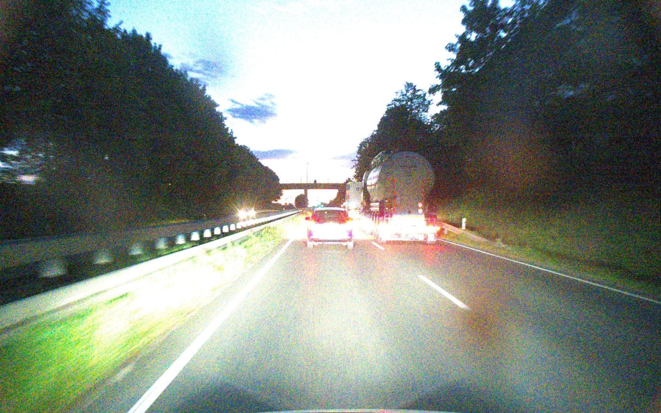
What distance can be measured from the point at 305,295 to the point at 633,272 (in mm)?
9050

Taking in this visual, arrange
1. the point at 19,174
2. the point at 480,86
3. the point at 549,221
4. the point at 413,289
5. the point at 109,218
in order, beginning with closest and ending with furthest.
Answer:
the point at 413,289 < the point at 549,221 < the point at 480,86 < the point at 19,174 < the point at 109,218

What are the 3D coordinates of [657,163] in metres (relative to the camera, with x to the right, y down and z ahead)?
(16.50, -1.92, 28.49)

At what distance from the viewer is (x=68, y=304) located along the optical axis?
5349 mm

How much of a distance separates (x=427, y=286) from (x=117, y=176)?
4050 centimetres

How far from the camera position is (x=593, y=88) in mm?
31551

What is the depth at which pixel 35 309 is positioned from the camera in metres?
4.48

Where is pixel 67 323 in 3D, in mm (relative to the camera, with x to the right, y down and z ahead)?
(-2526, 1076, 5229)

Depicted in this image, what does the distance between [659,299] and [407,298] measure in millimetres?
4375

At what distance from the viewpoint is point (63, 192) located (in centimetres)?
3683

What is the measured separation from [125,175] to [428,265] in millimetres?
35705

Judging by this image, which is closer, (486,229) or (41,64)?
(41,64)

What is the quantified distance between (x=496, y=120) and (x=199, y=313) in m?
21.9

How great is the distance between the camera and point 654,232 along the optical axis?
17175 millimetres

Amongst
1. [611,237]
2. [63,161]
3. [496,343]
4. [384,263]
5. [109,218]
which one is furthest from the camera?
[109,218]

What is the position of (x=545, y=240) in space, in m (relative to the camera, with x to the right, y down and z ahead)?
(8.15, 1.40, 21.60)

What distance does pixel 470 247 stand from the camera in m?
21.4

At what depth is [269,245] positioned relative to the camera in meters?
19.2

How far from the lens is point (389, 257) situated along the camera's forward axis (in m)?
16.8

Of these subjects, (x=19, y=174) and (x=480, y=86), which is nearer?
(x=480, y=86)

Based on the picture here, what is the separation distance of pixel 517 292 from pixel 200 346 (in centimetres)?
639

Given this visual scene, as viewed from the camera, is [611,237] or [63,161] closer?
[611,237]

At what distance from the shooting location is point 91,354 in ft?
15.8
